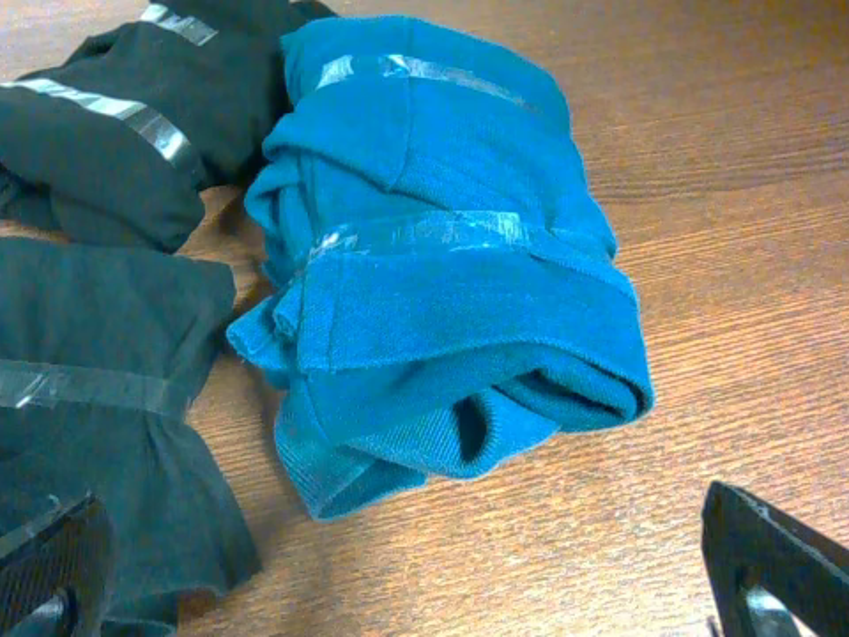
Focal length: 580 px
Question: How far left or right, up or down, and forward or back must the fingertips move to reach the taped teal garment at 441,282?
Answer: I'd say 1.7 cm to the right, 0.7 cm up and 9.5 cm forward.

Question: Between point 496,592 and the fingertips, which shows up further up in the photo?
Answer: In the photo, the fingertips appear further up.

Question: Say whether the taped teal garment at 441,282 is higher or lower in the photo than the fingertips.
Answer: The taped teal garment at 441,282 is higher in the photo.

